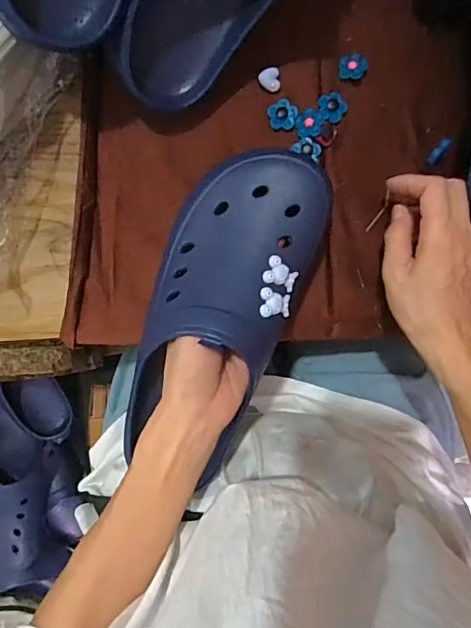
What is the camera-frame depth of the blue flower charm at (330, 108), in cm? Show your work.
Edges: (333, 91), (333, 124)
Actual size across the line of sight ≈ 2.8 cm
Size in the image = 124 - 91 = 33 px
Focal length ≈ 480 px
Distance = focal length × actual size / size in the image = 480 × 2.8 / 33 = 40.7 cm
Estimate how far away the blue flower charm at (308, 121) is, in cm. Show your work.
Edges: (311, 108), (311, 138)
Actual size across the line of sight ≈ 2.5 cm
Size in the image = 138 - 108 = 30 px
Distance = focal length × actual size / size in the image = 480 × 2.5 / 30 = 40.0 cm
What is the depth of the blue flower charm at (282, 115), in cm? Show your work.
Edges: (283, 98), (283, 131)
Actual size across the line of sight ≈ 2.8 cm
Size in the image = 131 - 98 = 33 px
Distance = focal length × actual size / size in the image = 480 × 2.8 / 33 = 40.7 cm
